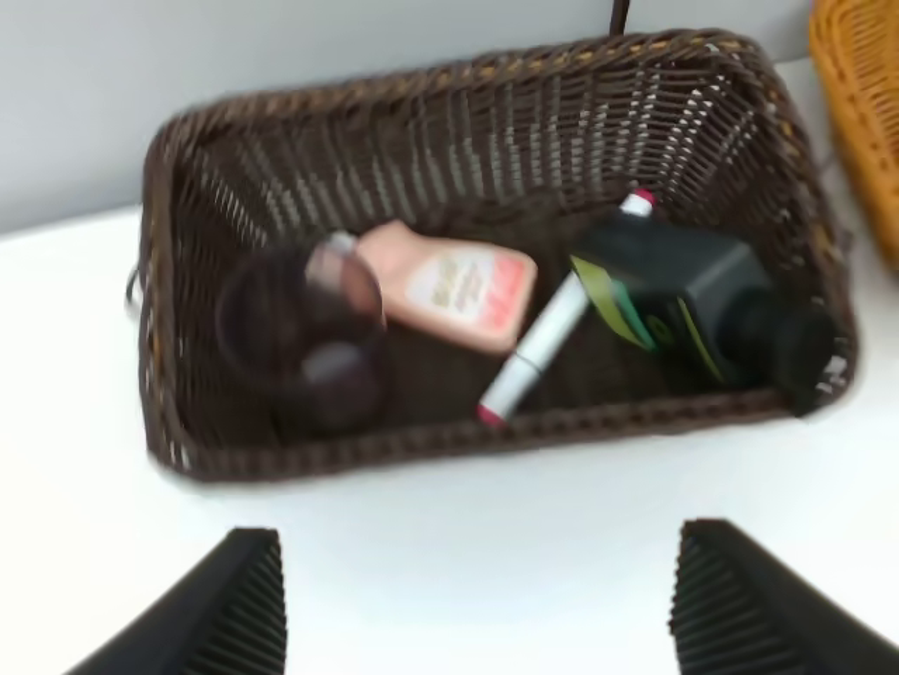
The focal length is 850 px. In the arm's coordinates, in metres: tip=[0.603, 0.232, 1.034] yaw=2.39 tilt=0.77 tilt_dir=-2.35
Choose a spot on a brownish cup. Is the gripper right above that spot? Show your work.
Brownish cup: pixel (304, 331)
Where the gripper would land: (452, 636)
Offset right in the picture ≈ -0.078 m
Offset up in the picture ≈ 0.155 m
Picture right, in the arm's axes = (cos(yaw), sin(yaw)) = (cos(2.39), sin(2.39)) = (-0.731, 0.683)
Picture up, in the arm's axes = (-sin(yaw), cos(yaw)) = (-0.683, -0.731)
Move = offset right · picture right + offset up · picture up = -0.078 · (-0.731, 0.683) + 0.155 · (-0.683, -0.731) = (-0.049, -0.167) m
Target = tip + move = (0.603, 0.232) + (-0.049, -0.167) = (0.554, 0.065) m
Distance to move = √((-0.049)² + (-0.167)²) = 0.174 m
Lined up (within 0.02 m)? 0.174 ≥ 0.02, so no
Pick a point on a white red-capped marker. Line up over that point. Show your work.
White red-capped marker: pixel (535, 352)
Where the gripper would land: (452, 636)
Offset right in the picture ≈ 0.043 m
Offset up in the picture ≈ 0.134 m
Picture right, in the arm's axes = (cos(yaw), sin(yaw)) = (cos(2.39), sin(2.39)) = (-0.731, 0.683)
Picture up, in the arm's axes = (-sin(yaw), cos(yaw)) = (-0.683, -0.731)
Move = offset right · picture right + offset up · picture up = 0.043 · (-0.731, 0.683) + 0.134 · (-0.683, -0.731) = (-0.123, -0.069) m
Target = tip + move = (0.603, 0.232) + (-0.123, -0.069) = (0.480, 0.163) m
Distance to move = √((-0.123)² + (-0.069)²) = 0.141 m
Lined up before moving (within 0.02 m)? 0.141 ≥ 0.02, so no
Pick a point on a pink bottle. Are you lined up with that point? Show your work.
Pink bottle: pixel (450, 290)
Where the gripper would land: (452, 636)
Offset right in the picture ≈ -0.001 m
Offset up in the picture ≈ 0.162 m
Picture right, in the arm's axes = (cos(yaw), sin(yaw)) = (cos(2.39), sin(2.39)) = (-0.731, 0.683)
Picture up, in the arm's axes = (-sin(yaw), cos(yaw)) = (-0.683, -0.731)
Move = offset right · picture right + offset up · picture up = -0.001 · (-0.731, 0.683) + 0.162 · (-0.683, -0.731) = (-0.110, -0.119) m
Target = tip + move = (0.603, 0.232) + (-0.110, -0.119) = (0.493, 0.113) m
Distance to move = √((-0.110)² + (-0.119)²) = 0.162 m
Lined up (within 0.02 m)? 0.162 ≥ 0.02, so no
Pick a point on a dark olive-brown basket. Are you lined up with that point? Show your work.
Dark olive-brown basket: pixel (464, 99)
Where the gripper would land: (452, 636)
Offset right in the picture ≈ 0.007 m
Offset up in the picture ≈ 0.243 m
Picture right, in the arm's axes = (cos(yaw), sin(yaw)) = (cos(2.39), sin(2.39)) = (-0.731, 0.683)
Picture up, in the arm's axes = (-sin(yaw), cos(yaw)) = (-0.683, -0.731)
Move = offset right · picture right + offset up · picture up = 0.007 · (-0.731, 0.683) + 0.243 · (-0.683, -0.731) = (-0.171, -0.173) m
Target = tip + move = (0.603, 0.232) + (-0.171, -0.173) = (0.432, 0.059) m
Distance to move = √((-0.171)² + (-0.173)²) = 0.243 m
Lined up (within 0.02 m)? 0.243 ≥ 0.02, so no
